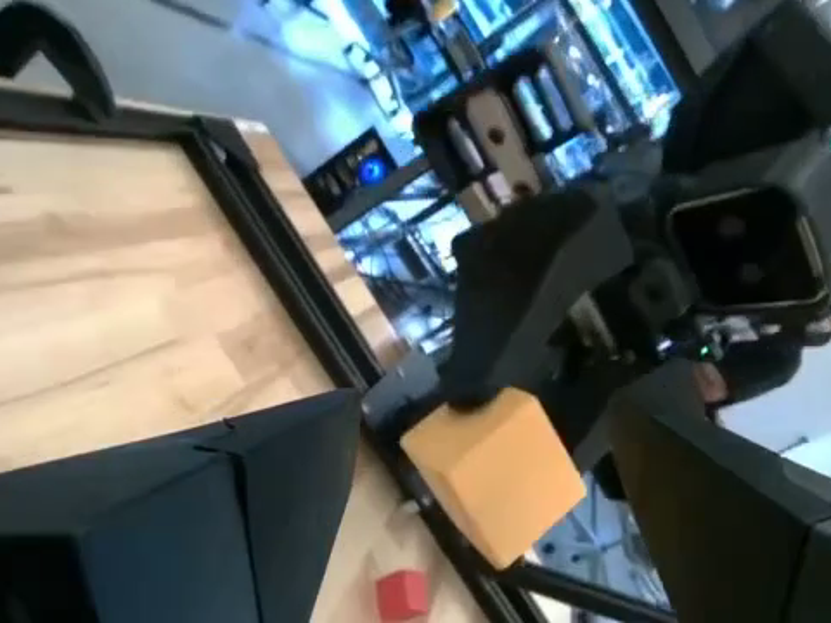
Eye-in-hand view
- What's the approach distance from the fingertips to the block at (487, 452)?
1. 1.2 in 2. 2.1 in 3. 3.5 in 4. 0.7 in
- 4
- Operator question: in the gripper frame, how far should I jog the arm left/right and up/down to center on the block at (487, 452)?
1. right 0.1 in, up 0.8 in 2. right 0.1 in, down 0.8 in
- 2
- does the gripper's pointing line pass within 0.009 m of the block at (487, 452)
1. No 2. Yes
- 1
